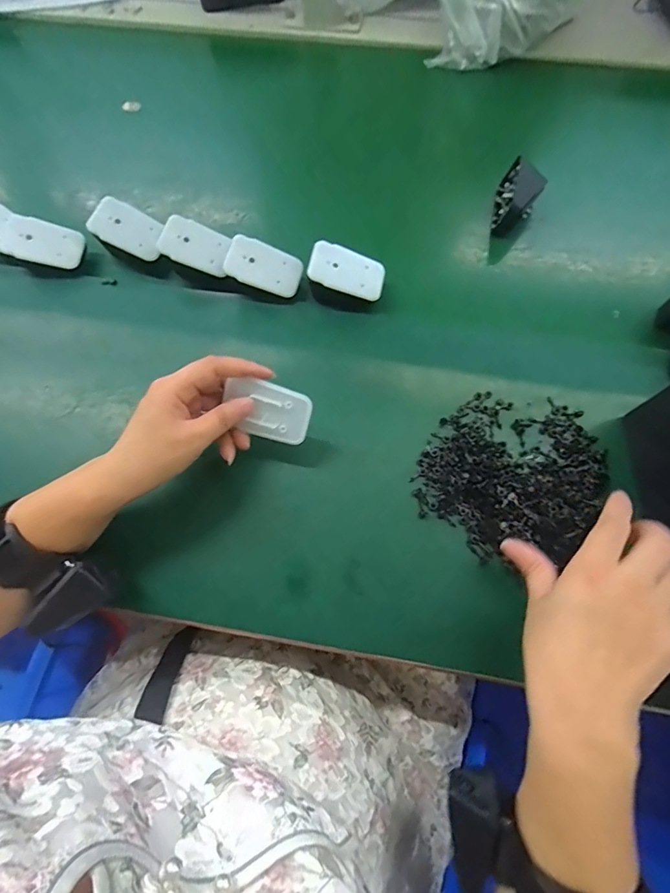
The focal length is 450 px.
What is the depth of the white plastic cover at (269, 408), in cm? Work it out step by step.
Edges: (222, 399), (310, 421)
True size ≈ 7.0 cm
Size in the image = √((310 − 222)² + (421 − 399)²) = 91 px
Depth = focal length × true size / size in the image = 450 × 7.0 / 91 = 34.6 cm
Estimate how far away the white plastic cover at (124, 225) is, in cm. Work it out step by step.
Edges: (86, 220), (160, 255)
True size ≈ 8.0 cm
Size in the image = √((160 − 86)² + (255 − 220)²) = 82 px
Depth = focal length × true size / size in the image = 450 × 8.0 / 82 = 43.9 cm
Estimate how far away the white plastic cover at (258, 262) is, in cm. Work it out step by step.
Edges: (226, 254), (300, 282)
True size ≈ 7.5 cm
Size in the image = √((300 − 226)² + (282 − 254)²) = 79 px
Depth = focal length × true size / size in the image = 450 × 7.5 / 79 = 42.7 cm
